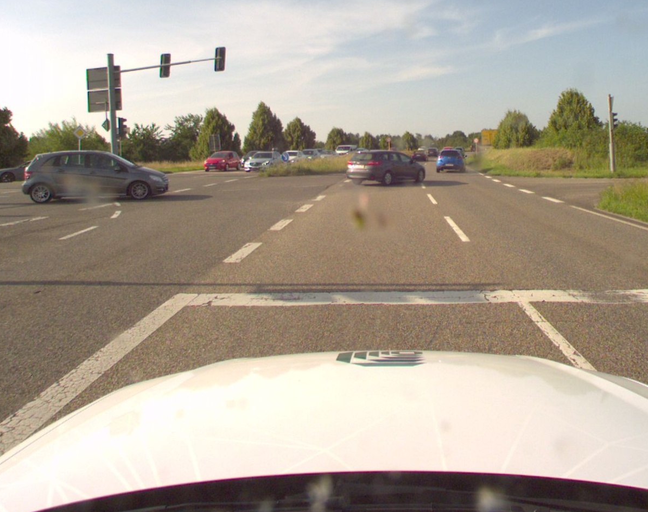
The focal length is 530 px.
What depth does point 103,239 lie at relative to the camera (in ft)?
31.8

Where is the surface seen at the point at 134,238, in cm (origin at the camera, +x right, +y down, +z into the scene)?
(-333, -36, 987)

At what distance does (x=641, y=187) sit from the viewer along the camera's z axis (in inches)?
472

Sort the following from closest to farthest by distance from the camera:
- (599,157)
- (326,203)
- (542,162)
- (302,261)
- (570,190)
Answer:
(302,261) → (326,203) → (570,190) → (599,157) → (542,162)

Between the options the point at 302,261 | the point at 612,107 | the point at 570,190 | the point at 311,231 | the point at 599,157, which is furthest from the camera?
the point at 599,157

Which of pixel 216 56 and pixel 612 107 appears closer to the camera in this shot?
pixel 612 107

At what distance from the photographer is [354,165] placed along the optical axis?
21.4m

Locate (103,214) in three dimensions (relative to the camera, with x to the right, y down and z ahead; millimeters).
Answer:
(-5513, -1126, 13972)

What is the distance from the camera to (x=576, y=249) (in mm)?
7775

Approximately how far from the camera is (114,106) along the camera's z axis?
32.0 m

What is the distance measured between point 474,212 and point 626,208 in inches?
140

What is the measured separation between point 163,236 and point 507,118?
73.1m

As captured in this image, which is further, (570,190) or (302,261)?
(570,190)

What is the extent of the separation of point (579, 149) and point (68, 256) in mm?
30817

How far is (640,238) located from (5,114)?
48.8 m

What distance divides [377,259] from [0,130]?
44.4m

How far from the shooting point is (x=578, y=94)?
4336 centimetres

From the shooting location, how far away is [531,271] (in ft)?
21.0

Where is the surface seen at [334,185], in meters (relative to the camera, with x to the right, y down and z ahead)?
(0.50, -3.05, 22.84)

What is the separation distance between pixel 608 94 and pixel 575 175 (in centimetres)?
435

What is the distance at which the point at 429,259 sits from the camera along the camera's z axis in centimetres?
739

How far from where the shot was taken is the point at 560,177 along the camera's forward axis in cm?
2570

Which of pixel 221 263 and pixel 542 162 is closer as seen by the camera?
pixel 221 263
